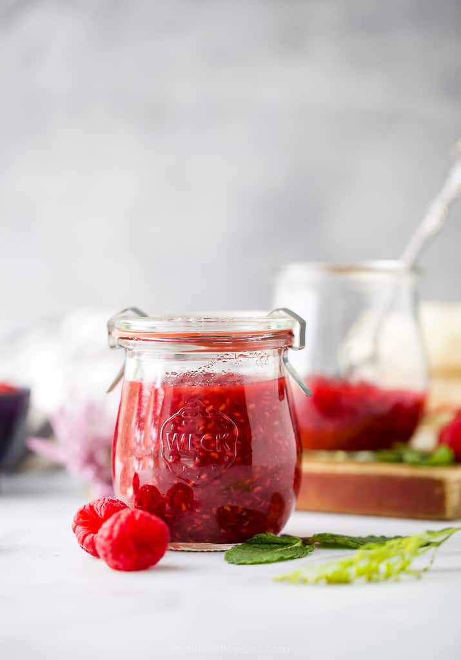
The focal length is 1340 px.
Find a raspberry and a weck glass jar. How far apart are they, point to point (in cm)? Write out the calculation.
Raspberry: at (133, 540), depth ≈ 46.0 cm
Weck glass jar: at (207, 425), depth ≈ 47.8 cm
Gap across the image ≈ 4.6 cm
Depth gap = 47.8 − 46.0 = 1.8 cm
Straight-line distance = √(gap across the image² + depth gap²) = √(4.6² + 1.8²) = 4.9 cm
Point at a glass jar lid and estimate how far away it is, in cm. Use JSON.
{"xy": [210, 333], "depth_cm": 48.7}
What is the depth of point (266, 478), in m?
0.484
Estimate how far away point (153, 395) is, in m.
0.489
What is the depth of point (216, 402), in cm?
48.1
